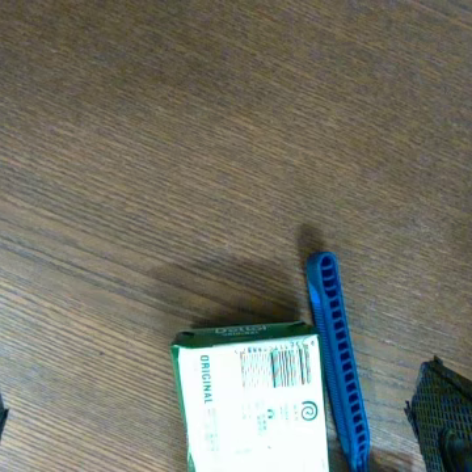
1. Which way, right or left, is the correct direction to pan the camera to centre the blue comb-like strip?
right
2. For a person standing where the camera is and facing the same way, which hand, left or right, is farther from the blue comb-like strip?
left
